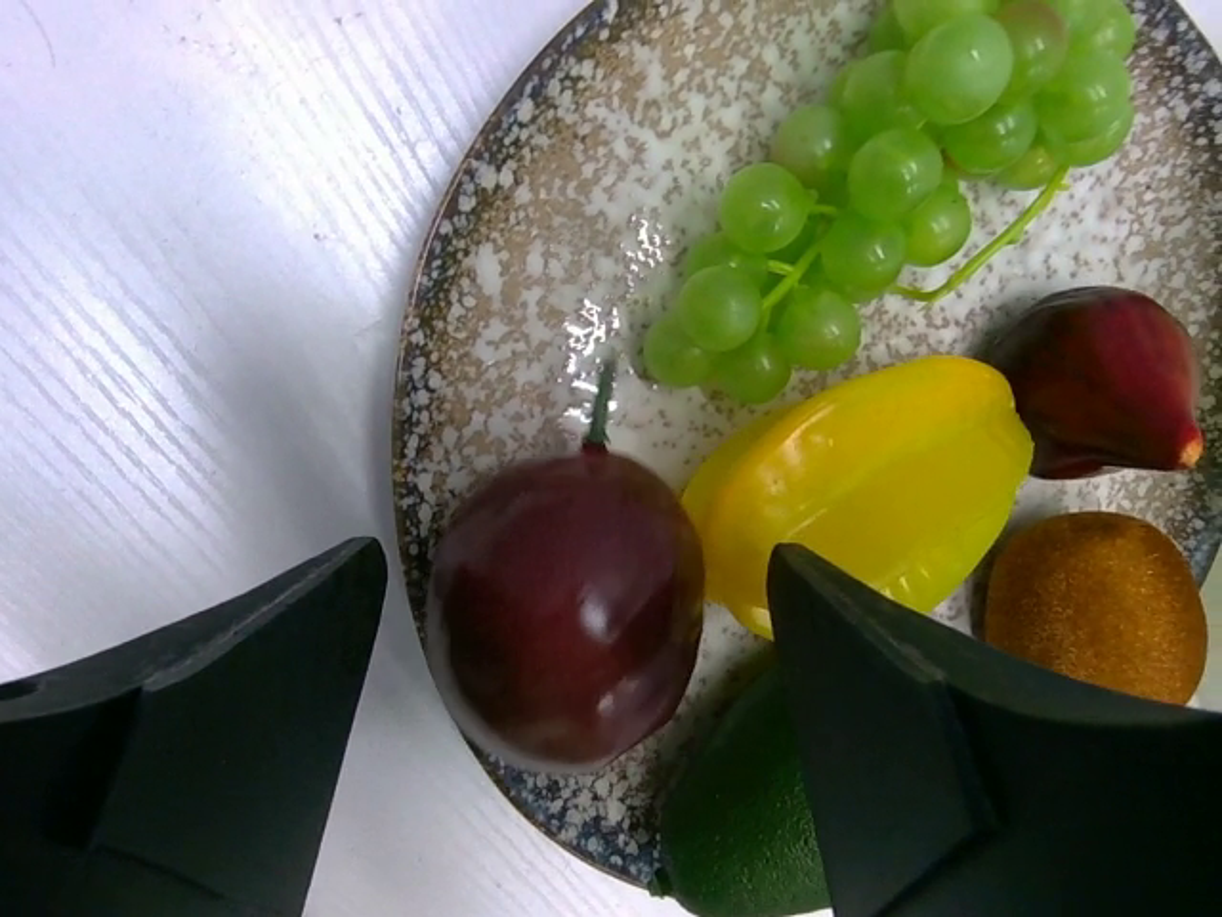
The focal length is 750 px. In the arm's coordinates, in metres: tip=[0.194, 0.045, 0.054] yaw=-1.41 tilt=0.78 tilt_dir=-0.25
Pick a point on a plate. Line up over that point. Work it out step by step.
Plate: pixel (600, 163)
Going straight down, the gripper lands at: (575, 554)
Offset right in the image ~ 0.018 m
Offset up in the image ~ 0.082 m
Image right, in the arm's axes = (cos(yaw), sin(yaw)) = (cos(-1.41), sin(-1.41)) = (0.160, -0.987)
Image up, in the arm's axes = (-sin(yaw), cos(yaw)) = (0.987, 0.160)
Move = offset right * image right + offset up * image up = 0.018 * (0.160, -0.987) + 0.082 * (0.987, 0.160) = (0.084, -0.005) m
Goal = tip + move = (0.194, 0.045) + (0.084, -0.005) = (0.278, 0.040) m
Length of the move = sqrt(0.084**2 + (-0.005)**2) = 0.084 m
Lined up before the move (within 0.02 m)? 0.084 >= 0.02, so no
